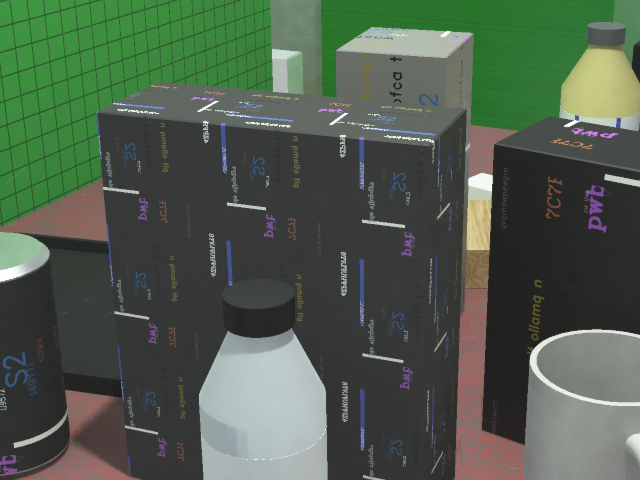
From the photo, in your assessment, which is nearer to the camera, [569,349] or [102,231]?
[569,349]

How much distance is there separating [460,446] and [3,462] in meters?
0.25

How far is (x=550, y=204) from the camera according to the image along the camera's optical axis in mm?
595

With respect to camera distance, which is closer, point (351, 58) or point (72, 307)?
point (351, 58)

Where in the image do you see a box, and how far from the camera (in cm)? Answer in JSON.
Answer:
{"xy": [307, 227], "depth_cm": 53.3}

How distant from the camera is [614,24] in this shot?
91.9cm

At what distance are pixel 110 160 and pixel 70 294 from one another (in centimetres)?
30.9

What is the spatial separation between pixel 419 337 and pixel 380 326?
19 mm

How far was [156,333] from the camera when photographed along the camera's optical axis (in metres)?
0.59

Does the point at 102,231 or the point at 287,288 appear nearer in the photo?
the point at 287,288

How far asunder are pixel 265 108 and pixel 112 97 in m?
0.57

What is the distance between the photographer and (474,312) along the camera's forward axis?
816 mm

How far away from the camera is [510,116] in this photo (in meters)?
2.83

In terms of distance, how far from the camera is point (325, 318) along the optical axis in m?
0.55

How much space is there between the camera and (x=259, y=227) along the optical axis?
21.35 inches

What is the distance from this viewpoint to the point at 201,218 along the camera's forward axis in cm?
55.3

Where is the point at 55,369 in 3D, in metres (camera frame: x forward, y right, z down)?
(0.631, -0.145, 0.071)

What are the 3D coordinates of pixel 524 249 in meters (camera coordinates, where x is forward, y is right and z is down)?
(0.613, 0.109, 0.005)
